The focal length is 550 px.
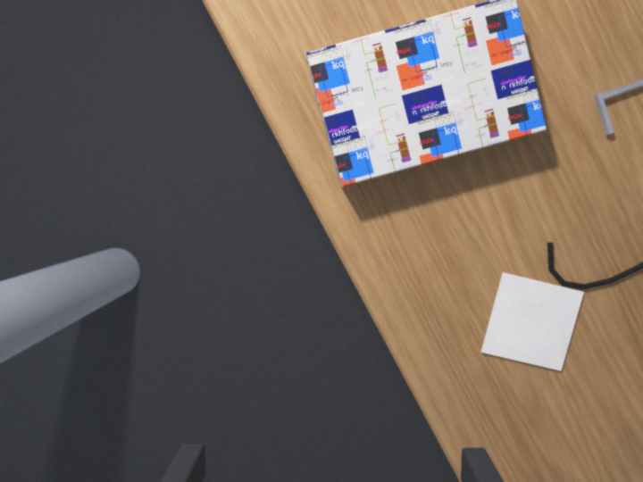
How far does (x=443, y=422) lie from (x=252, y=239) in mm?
734

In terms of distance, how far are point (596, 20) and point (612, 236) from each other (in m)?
0.132

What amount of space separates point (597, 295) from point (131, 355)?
3.020 feet

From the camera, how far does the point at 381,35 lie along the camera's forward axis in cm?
31.3

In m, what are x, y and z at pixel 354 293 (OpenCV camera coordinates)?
(0.064, 0.100, 1.065)

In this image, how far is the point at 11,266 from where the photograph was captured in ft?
3.453

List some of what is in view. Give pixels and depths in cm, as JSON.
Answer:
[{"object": "hex key", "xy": [612, 95], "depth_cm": 33.6}, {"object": "box", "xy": [426, 90], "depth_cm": 31.6}, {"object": "tile", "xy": [531, 321], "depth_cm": 35.1}]

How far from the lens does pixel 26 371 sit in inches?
42.24

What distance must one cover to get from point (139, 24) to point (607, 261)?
3.056ft

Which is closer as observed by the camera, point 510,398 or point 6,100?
point 510,398

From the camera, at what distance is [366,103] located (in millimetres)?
316

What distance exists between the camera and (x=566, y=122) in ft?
1.121

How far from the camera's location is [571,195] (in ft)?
1.135

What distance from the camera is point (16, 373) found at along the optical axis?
1073mm

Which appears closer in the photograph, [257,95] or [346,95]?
[346,95]

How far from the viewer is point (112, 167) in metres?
1.037

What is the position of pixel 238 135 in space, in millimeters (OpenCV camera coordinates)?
(-154, -197, 1033)
